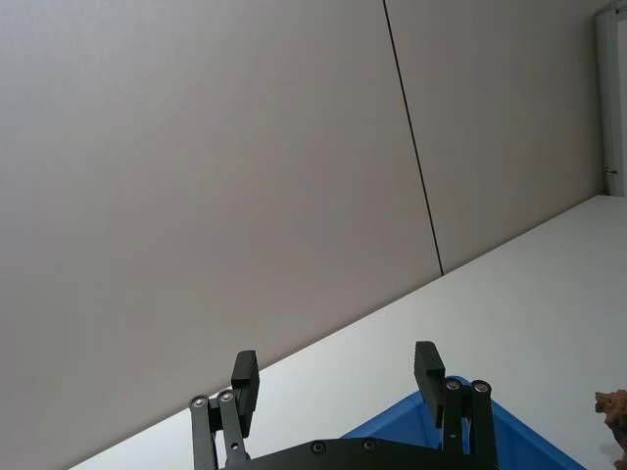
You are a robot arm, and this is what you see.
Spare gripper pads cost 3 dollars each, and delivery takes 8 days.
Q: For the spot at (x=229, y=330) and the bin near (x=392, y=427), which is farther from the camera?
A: spot at (x=229, y=330)
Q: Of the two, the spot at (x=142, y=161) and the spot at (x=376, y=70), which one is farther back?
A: spot at (x=376, y=70)
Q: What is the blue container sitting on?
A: A white tabletop
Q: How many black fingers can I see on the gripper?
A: Two
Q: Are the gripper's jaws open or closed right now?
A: The gripper's jaws are open, with a gap between them.
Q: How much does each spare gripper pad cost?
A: 3 dollars
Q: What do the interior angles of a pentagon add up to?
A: The interior angles of a pentagon add up to 540 degrees.
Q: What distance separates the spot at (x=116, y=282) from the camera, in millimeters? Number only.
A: 485
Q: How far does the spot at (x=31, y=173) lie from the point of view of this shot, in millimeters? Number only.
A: 432
